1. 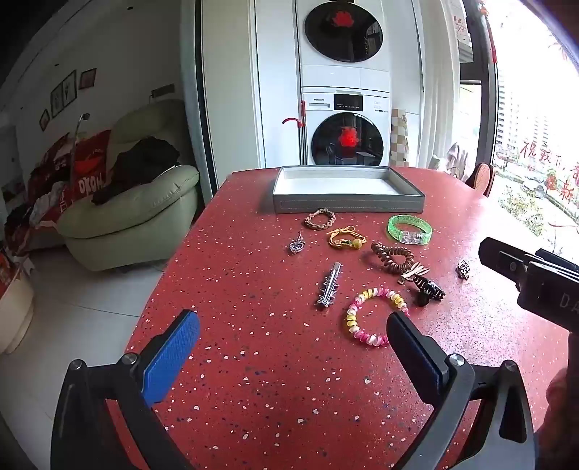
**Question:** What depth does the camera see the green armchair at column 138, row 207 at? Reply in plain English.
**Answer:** Maybe 0.861 m.

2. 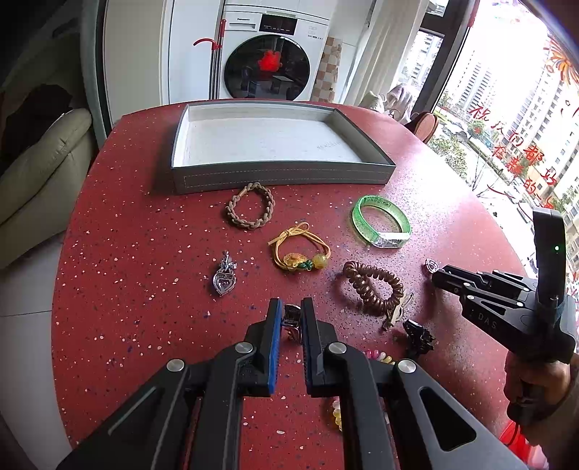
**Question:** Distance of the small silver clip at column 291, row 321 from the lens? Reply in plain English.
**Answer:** Estimated at 0.126 m.

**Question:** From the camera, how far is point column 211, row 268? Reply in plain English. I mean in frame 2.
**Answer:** Close to 0.179 m.

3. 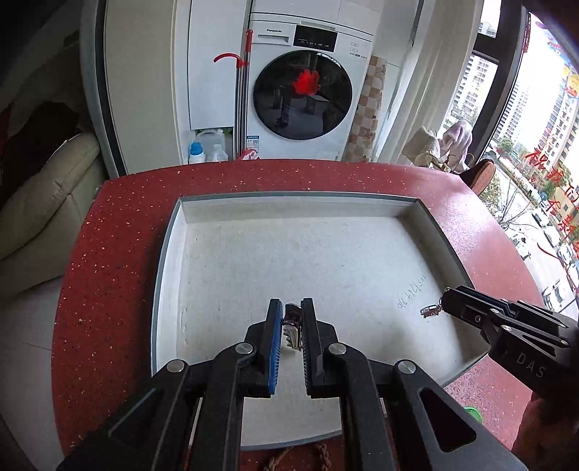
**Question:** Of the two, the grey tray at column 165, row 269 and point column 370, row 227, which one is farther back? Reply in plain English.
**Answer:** Point column 370, row 227 is the farther one.

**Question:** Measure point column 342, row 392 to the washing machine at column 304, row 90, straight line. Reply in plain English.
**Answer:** About 1.147 m, straight-line.

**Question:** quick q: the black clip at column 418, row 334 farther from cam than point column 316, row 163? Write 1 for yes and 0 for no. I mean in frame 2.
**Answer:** 0

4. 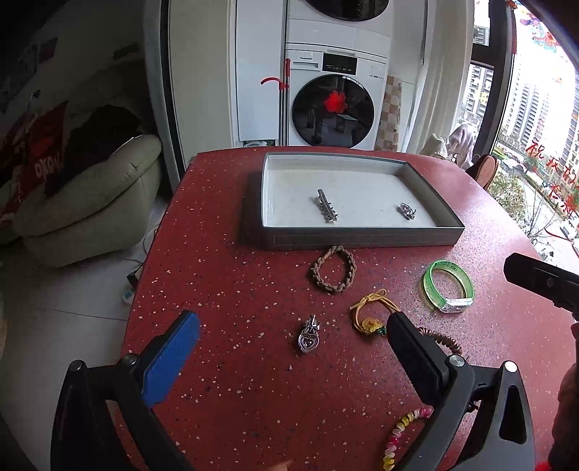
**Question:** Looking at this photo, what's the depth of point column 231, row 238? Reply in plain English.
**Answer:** Depth: 0.277 m.

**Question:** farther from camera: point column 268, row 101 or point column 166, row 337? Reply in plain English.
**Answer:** I think point column 268, row 101.

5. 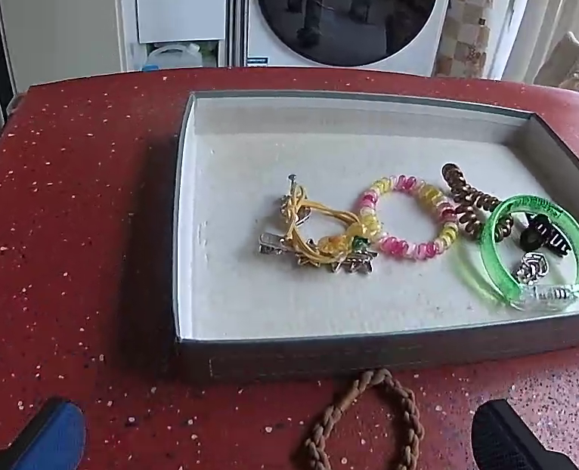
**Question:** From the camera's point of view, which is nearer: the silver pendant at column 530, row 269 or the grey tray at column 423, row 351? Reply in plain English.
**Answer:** It looks like the grey tray is nearer.

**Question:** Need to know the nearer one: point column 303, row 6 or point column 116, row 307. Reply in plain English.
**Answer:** Point column 116, row 307 sits closer.

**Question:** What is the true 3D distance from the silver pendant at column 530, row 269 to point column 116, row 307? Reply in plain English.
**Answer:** ~0.234 m

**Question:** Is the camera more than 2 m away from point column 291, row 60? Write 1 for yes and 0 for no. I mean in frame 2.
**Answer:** 0

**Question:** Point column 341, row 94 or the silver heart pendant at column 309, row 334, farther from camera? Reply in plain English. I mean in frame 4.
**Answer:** Point column 341, row 94 is farther.

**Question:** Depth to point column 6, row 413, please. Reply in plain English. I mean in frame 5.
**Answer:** It's 0.175 m away.

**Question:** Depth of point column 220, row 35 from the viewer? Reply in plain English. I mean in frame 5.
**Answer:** It's about 1.198 m away.

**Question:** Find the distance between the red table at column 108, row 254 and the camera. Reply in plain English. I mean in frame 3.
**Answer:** 0.188 m.

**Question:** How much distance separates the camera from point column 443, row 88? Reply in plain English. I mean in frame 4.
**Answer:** 0.777 m from the camera.

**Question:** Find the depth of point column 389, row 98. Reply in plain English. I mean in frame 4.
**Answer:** Its depth is about 1.089 m.

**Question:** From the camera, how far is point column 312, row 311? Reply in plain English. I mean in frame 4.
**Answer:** It's 0.209 m away.

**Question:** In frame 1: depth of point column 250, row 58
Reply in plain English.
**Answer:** Estimated at 0.806 m.

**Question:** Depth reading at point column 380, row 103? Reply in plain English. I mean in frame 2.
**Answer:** The depth is 0.803 m.

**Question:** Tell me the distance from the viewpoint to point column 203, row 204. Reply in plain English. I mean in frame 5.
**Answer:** Estimated at 0.281 m.

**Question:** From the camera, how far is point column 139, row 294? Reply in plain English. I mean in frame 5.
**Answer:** Depth: 0.232 m.

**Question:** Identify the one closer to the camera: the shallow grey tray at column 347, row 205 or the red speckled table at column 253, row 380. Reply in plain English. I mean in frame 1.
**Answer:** The red speckled table, it seems.

